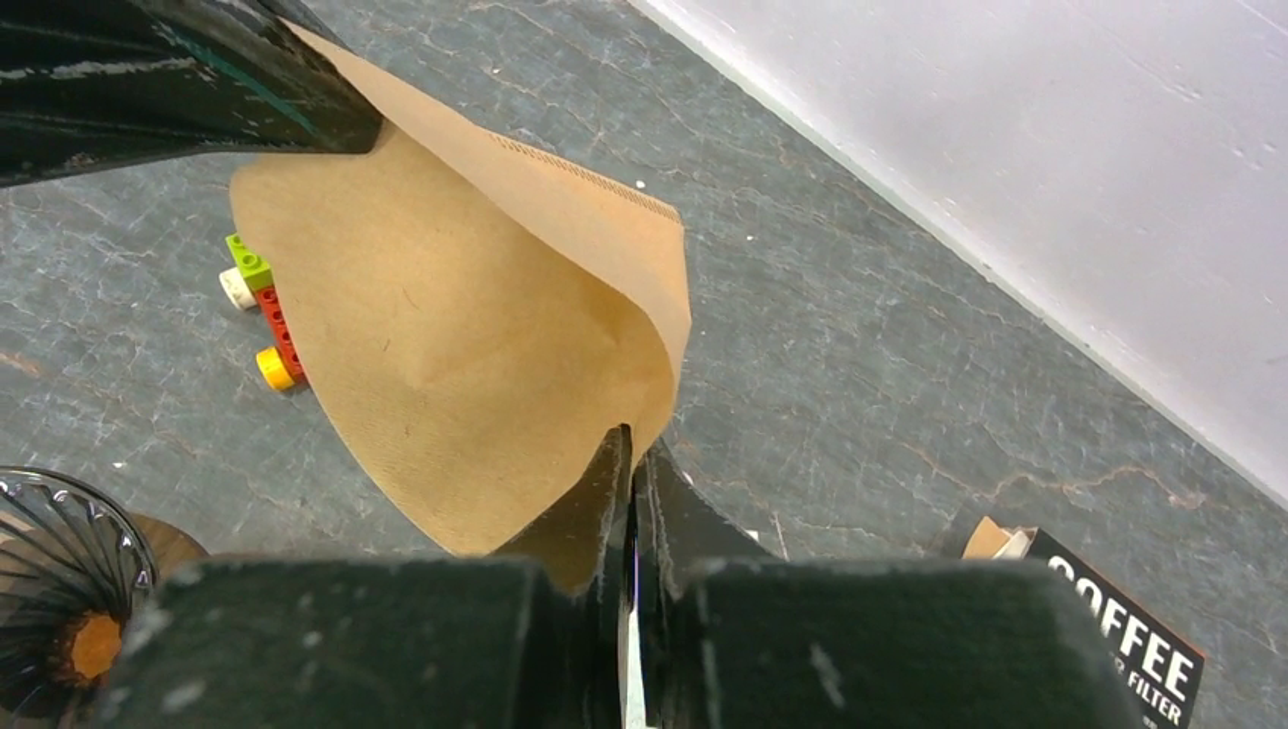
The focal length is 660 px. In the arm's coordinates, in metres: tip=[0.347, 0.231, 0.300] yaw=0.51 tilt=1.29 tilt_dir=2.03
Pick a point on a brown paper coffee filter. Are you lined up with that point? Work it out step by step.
Brown paper coffee filter: at (480, 269)
Spot straight below the gripper: (553, 569)
Offset right in the picture ~ -0.037 m
Offset up in the picture ~ 0.037 m
Picture right, in the arm's axes = (cos(yaw), sin(yaw)) = (cos(0.51), sin(0.51)) = (0.873, 0.488)
Picture up, in the arm's axes = (-sin(yaw), cos(yaw)) = (-0.488, 0.873)
Move = offset right * picture right + offset up * picture up = -0.037 * (0.873, 0.488) + 0.037 * (-0.488, 0.873) = (-0.050, 0.014) m
Target = tip + move = (0.347, 0.231) + (-0.050, 0.014) = (0.297, 0.245) m
Length of the move = sqrt((-0.050)**2 + 0.014**2) = 0.052 m
Lined up (within 0.02 m)? 0.052 >= 0.02, so no
